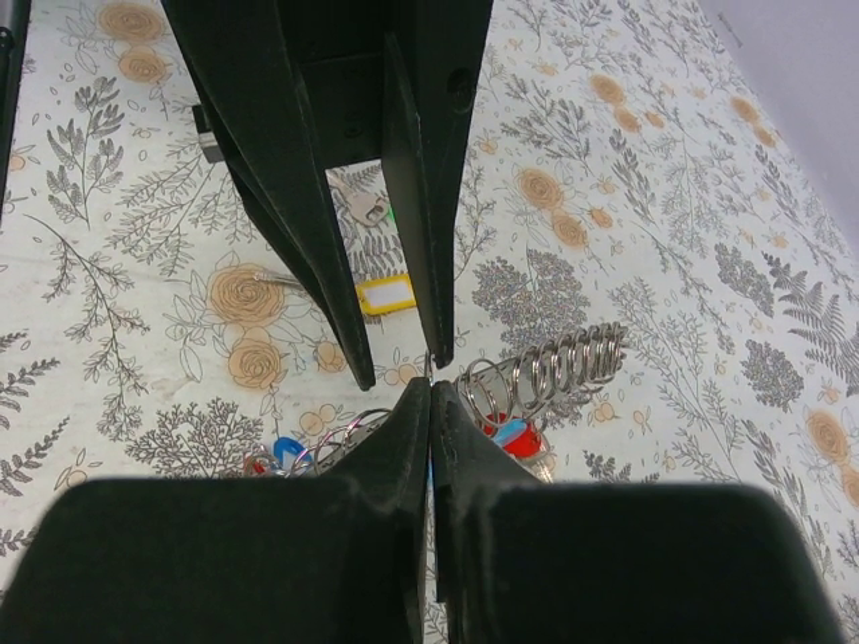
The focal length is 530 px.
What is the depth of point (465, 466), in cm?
8.5
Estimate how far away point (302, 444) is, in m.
0.259
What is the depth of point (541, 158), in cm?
42.3
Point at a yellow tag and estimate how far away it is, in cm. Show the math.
Pixel: (389, 294)
Endpoints: (381, 279), (390, 312)
Apparent size = √((390 − 381)² + (312 − 279)²) = 34 px
Actual size ≈ 2.1 cm
Distance from the camera = focal length × actual size ÷ apparent size = 530 × 2.1 ÷ 34 = 32.7 cm
